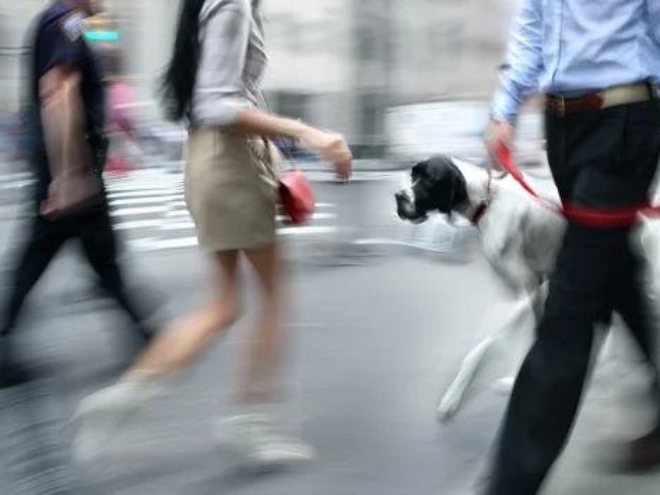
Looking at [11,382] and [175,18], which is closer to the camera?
[175,18]

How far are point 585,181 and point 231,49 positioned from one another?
1212mm

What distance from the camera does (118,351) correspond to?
4.70 meters

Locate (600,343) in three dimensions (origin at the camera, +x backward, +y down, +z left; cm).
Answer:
(-271, 26, -74)

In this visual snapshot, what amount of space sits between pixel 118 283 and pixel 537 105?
208 cm

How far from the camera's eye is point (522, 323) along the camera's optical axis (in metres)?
3.96

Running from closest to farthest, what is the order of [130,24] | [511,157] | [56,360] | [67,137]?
[511,157] < [67,137] < [56,360] < [130,24]

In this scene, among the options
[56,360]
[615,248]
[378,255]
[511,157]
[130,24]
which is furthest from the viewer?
[130,24]

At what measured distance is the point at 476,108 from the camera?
13263 mm

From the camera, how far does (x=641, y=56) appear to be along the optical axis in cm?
256

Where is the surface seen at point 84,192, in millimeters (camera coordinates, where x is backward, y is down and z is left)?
(-3970, -219, 973)

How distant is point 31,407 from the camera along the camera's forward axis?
13.4ft

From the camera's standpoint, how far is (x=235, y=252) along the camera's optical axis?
3383 millimetres

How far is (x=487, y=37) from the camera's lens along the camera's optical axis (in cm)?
1745

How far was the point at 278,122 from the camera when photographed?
3.14 meters

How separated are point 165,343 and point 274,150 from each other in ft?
2.57

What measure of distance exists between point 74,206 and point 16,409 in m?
0.85

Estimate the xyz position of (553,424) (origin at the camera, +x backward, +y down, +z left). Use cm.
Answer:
(-257, 46, -58)

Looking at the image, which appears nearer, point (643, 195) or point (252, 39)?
point (643, 195)

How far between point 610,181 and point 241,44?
4.12 feet

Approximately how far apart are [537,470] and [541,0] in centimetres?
133

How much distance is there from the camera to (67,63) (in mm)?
3937

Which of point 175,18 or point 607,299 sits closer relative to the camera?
point 607,299
